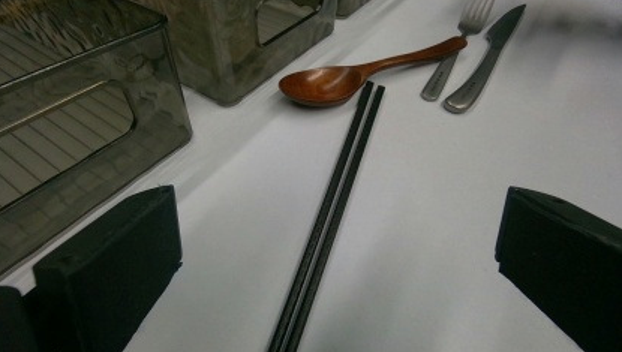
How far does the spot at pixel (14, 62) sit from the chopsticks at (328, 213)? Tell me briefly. Best guess: 0.275 m.
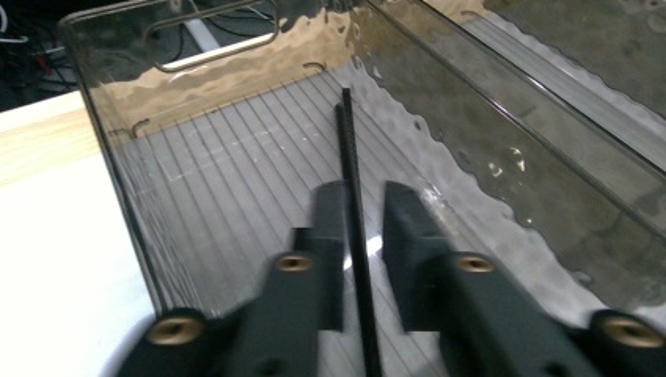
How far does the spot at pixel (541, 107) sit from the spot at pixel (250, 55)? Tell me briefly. Best guess: 0.183 m.
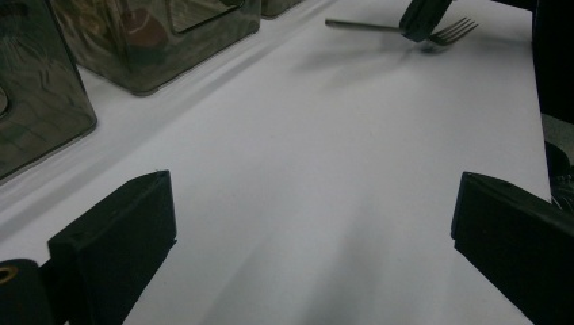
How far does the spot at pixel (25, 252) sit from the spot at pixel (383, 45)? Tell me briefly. Best guess: 0.322 m.
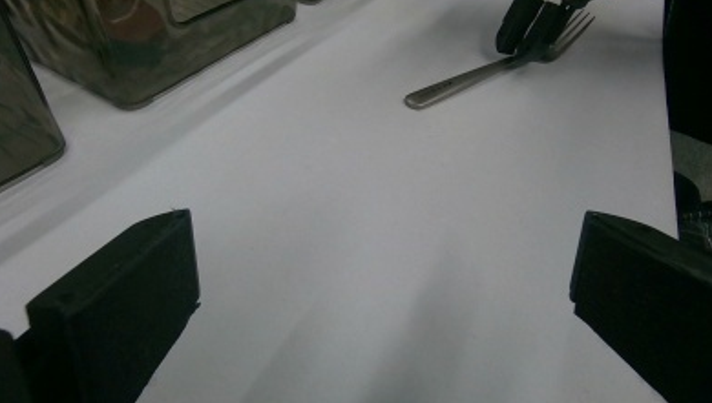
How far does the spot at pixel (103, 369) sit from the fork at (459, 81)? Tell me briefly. Best guess: 0.249 m.
